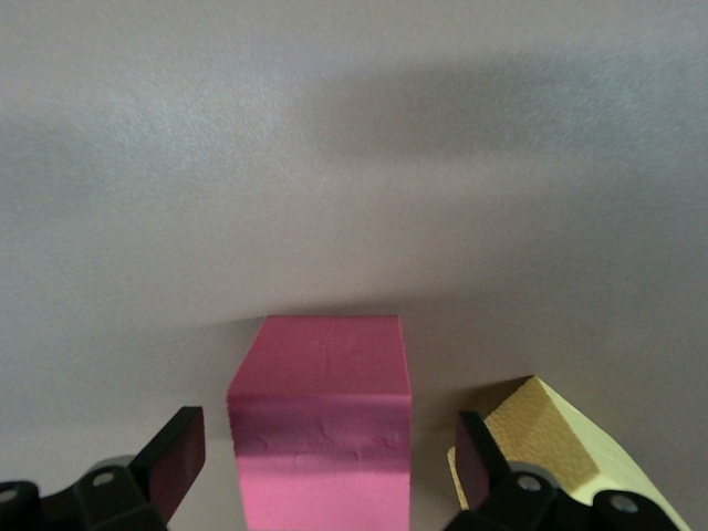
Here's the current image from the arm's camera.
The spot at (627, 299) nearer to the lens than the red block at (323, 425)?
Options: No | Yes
No
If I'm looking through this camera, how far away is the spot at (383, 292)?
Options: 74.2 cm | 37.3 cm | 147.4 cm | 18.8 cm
18.8 cm
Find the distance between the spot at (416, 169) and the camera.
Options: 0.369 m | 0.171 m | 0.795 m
0.171 m
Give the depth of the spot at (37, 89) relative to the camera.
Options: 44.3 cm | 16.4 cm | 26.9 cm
16.4 cm
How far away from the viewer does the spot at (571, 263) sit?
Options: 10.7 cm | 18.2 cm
18.2 cm
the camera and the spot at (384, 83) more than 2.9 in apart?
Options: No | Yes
Yes
